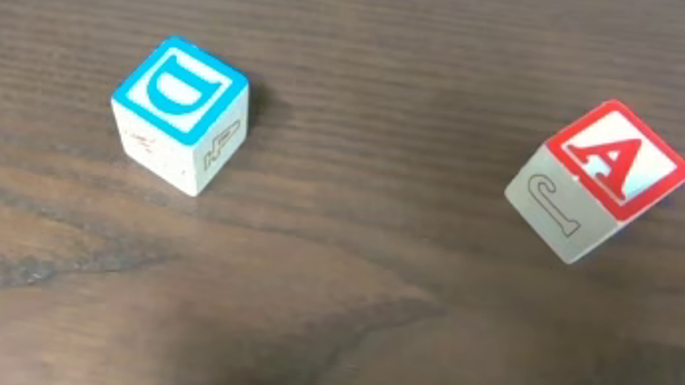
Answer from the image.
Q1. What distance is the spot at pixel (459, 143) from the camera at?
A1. Approximately 22 cm.

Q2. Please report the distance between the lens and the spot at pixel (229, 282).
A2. Approximately 18 cm.

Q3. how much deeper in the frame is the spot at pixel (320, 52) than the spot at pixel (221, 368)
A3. Approximately 6 cm.

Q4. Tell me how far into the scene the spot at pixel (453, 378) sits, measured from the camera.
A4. Approximately 18 cm.

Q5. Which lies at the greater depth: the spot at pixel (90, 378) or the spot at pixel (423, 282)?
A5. The spot at pixel (423, 282).

